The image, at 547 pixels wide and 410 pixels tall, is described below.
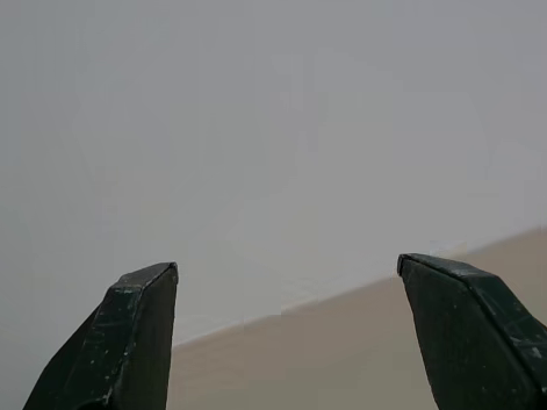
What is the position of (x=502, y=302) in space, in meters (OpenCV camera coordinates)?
(0.036, 0.015, 0.073)

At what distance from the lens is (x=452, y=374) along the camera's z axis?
0.082 meters

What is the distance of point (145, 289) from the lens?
75 mm

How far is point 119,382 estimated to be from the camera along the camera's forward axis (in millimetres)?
59

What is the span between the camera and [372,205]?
65.0 centimetres

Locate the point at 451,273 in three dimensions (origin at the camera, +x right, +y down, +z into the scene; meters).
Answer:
(0.031, 0.012, 0.083)

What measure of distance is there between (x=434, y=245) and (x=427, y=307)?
1.959 feet

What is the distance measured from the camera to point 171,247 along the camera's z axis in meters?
0.658

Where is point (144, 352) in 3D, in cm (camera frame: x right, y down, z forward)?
(-2.0, 2.3, 6.9)

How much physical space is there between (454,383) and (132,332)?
0.056 m

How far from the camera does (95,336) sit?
66 mm

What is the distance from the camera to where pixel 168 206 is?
650 millimetres

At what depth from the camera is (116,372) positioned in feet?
0.195

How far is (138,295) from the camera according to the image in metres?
0.073
